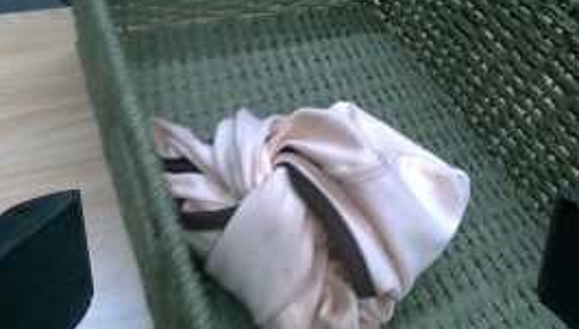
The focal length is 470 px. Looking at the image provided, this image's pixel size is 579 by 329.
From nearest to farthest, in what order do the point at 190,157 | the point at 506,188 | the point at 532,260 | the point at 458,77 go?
the point at 190,157, the point at 532,260, the point at 506,188, the point at 458,77

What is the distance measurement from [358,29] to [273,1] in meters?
0.078

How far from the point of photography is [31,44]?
0.346 metres

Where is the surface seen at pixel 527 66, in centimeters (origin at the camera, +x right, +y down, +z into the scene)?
(15.0, -6.2, 30.6)

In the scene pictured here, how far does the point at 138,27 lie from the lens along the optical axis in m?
0.358

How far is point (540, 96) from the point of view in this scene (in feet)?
0.986

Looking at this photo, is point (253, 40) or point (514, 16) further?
point (253, 40)

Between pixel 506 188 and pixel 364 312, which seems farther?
pixel 506 188

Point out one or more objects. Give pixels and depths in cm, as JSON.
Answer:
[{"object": "basket", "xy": [503, 83], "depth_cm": 32.4}, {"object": "pink cloth", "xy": [318, 236], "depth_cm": 21.6}]

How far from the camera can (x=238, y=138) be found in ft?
0.748

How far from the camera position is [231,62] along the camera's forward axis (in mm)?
362

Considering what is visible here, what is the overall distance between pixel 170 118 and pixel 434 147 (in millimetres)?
187

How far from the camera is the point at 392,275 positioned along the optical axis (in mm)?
217

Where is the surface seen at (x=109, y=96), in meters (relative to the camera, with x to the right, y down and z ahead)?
(-0.084, -0.031, 0.218)

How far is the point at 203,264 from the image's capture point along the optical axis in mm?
247

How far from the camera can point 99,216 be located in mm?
272

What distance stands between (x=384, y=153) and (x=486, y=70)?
15.2 cm

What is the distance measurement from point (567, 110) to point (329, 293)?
0.186 metres
